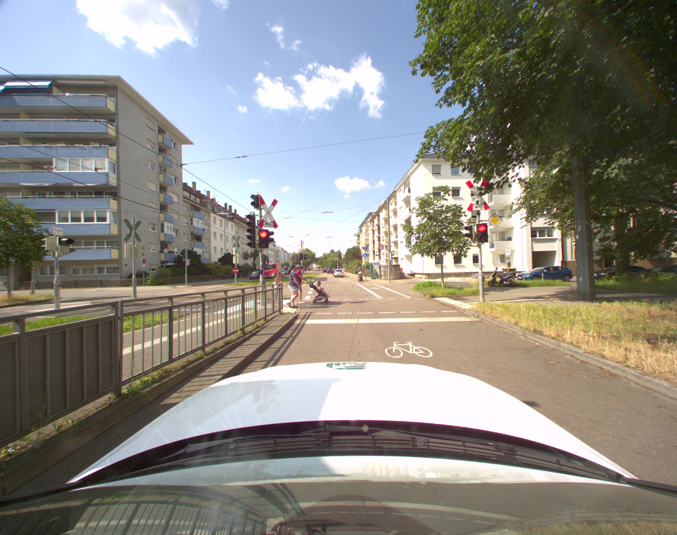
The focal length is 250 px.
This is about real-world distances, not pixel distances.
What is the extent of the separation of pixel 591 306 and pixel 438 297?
578cm

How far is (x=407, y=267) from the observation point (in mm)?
36924

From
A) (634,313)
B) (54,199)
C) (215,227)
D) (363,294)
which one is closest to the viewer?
(634,313)

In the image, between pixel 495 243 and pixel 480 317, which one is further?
pixel 495 243

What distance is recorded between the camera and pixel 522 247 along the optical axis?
29.4 m

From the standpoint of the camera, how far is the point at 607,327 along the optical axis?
5087 millimetres

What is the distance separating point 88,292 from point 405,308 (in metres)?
31.0

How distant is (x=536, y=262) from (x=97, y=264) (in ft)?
171

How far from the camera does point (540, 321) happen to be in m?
5.45

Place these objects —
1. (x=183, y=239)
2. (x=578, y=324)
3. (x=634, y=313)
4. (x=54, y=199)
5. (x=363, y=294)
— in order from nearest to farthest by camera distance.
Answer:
(x=578, y=324), (x=634, y=313), (x=363, y=294), (x=54, y=199), (x=183, y=239)

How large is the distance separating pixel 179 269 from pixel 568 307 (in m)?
40.4

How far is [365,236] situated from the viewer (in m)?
75.4

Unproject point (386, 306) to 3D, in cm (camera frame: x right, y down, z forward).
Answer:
(164, 151, 958)

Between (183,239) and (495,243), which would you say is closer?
(495,243)

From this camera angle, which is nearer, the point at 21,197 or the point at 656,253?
the point at 656,253

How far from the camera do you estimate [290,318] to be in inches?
282

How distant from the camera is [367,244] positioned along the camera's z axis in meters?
75.6

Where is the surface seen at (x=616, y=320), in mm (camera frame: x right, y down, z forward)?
(5754, 1141, 5329)

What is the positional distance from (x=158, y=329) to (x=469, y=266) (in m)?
33.3

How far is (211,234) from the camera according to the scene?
52.8m

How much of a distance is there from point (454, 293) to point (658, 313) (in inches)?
272

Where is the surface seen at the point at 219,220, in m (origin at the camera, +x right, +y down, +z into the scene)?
(-27.94, -10.21, 57.24)

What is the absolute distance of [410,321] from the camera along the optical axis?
6875 mm
